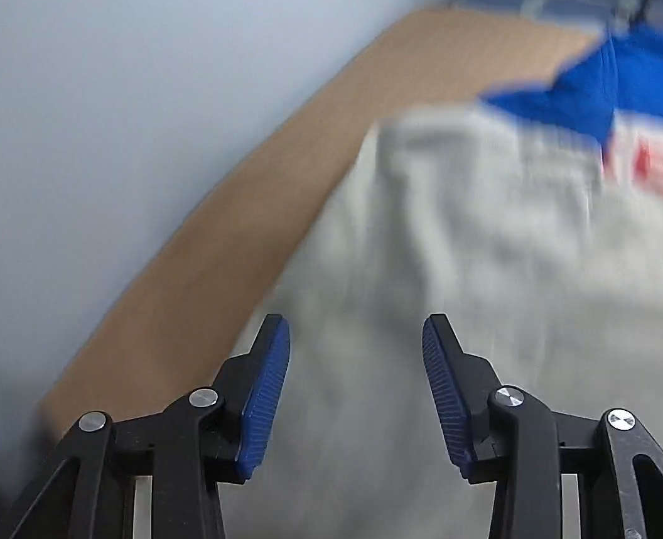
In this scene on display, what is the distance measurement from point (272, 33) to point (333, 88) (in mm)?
92

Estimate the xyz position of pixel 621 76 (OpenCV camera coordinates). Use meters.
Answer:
(0.289, -0.184, 0.269)

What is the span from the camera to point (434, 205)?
25.9 centimetres

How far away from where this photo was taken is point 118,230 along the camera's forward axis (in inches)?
12.93

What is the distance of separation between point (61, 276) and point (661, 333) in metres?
0.47

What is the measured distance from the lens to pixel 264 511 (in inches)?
7.68

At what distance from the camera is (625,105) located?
255 millimetres

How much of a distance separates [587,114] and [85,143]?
16.82 inches

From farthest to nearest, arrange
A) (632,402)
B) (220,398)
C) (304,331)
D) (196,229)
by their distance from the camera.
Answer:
(196,229) → (304,331) → (632,402) → (220,398)

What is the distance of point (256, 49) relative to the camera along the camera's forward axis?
1.076 feet

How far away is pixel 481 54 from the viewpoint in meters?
0.35

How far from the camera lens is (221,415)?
75 millimetres

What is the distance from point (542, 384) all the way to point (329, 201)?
18.8cm

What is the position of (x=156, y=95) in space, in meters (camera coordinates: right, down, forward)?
(-0.157, -0.146, 0.288)

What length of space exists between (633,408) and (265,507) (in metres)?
0.21

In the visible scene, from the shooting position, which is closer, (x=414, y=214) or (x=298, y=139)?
(x=414, y=214)

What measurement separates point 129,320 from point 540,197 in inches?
13.43

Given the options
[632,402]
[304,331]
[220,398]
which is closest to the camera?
[220,398]

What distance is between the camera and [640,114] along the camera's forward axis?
0.806 feet

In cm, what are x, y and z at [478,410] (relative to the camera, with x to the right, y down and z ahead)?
(2.9, 2.9, 7.0)

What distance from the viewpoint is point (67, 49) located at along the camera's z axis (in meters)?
0.21

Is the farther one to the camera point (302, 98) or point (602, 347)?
point (302, 98)
